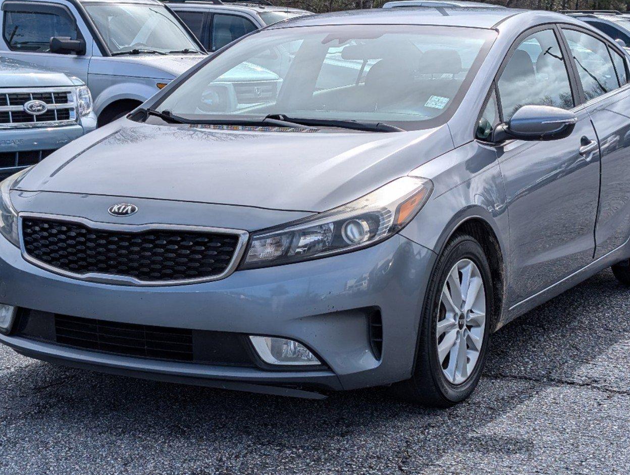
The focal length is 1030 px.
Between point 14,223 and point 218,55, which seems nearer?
point 14,223

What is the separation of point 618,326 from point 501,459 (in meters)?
1.97

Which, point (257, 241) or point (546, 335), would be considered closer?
point (257, 241)

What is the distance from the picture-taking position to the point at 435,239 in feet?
12.4

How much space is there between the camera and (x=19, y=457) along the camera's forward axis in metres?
3.64

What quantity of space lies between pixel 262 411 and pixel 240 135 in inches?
45.8

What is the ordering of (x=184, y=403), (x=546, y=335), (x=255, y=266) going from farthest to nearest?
1. (x=546, y=335)
2. (x=184, y=403)
3. (x=255, y=266)

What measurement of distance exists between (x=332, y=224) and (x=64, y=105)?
539 centimetres

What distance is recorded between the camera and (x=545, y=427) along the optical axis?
3913mm

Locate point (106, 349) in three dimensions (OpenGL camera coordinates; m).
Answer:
(-0.76, -0.41, -3.79)

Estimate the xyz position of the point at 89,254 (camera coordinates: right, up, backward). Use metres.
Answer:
(-0.81, -0.06, -3.74)

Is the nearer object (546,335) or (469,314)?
(469,314)

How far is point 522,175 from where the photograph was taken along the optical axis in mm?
4483

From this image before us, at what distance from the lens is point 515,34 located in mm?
4885

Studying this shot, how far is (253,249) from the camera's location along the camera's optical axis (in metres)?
3.56

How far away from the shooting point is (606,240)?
17.7 ft

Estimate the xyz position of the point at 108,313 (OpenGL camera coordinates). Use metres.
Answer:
(-0.73, -0.27, -3.66)

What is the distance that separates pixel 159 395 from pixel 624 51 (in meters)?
3.72

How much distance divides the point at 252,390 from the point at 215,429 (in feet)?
1.11

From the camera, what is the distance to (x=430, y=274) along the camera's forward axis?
3.78 m

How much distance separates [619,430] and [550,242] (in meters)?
1.13

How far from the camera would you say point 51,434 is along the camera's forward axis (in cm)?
385

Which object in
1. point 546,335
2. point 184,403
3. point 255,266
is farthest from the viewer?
point 546,335
